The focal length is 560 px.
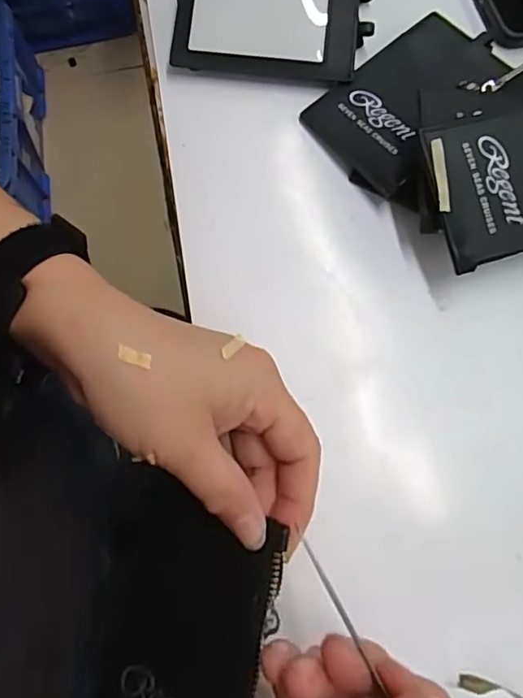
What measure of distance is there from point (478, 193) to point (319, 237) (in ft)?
0.27

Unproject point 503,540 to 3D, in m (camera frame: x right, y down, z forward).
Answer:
(0.106, 0.075, 0.285)

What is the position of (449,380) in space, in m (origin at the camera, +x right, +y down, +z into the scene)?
(0.091, 0.008, 0.291)

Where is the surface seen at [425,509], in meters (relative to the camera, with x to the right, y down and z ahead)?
(0.073, 0.064, 0.286)

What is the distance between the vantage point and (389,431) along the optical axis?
288 millimetres

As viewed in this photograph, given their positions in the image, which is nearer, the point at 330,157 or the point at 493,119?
the point at 493,119

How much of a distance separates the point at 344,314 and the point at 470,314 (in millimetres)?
64

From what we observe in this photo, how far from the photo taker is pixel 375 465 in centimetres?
28.7

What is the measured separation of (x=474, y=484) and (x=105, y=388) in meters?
0.18

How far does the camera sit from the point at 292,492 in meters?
0.25

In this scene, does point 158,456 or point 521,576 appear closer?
point 158,456

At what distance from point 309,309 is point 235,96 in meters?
0.13

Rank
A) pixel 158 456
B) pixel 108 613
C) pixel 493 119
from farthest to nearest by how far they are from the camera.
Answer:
pixel 108 613 > pixel 493 119 > pixel 158 456

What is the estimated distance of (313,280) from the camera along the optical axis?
0.968 feet

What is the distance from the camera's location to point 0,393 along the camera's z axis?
9.81 inches

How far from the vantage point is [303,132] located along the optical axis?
0.996 feet

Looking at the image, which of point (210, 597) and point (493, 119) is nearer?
point (493, 119)

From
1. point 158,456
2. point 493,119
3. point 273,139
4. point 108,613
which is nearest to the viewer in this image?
point 158,456

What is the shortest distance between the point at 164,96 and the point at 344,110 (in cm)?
10.9

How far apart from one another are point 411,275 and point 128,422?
0.16 meters

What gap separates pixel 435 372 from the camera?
0.29 metres

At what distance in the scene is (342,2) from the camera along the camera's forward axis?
0.958 ft

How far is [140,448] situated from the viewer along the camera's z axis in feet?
0.73
